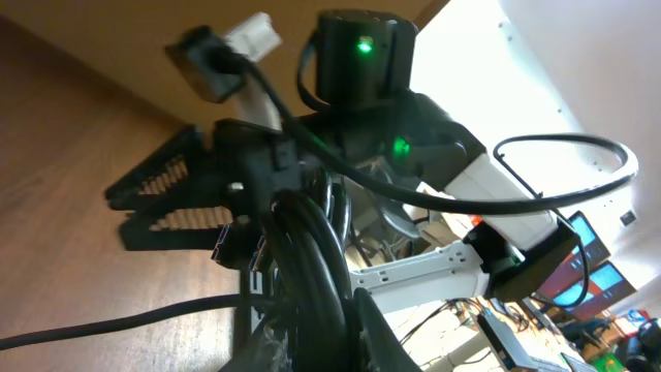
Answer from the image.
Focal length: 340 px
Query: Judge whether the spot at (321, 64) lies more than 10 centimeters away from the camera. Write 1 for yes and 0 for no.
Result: 1
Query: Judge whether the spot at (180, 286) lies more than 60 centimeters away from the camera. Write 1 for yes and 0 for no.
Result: 0
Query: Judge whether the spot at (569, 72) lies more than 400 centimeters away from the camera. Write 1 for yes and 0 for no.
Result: 0
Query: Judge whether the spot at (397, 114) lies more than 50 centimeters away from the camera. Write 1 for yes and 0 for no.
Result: 0
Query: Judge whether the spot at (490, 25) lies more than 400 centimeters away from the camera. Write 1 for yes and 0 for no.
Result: 0
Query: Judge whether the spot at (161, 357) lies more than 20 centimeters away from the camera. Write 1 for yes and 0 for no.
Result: 1
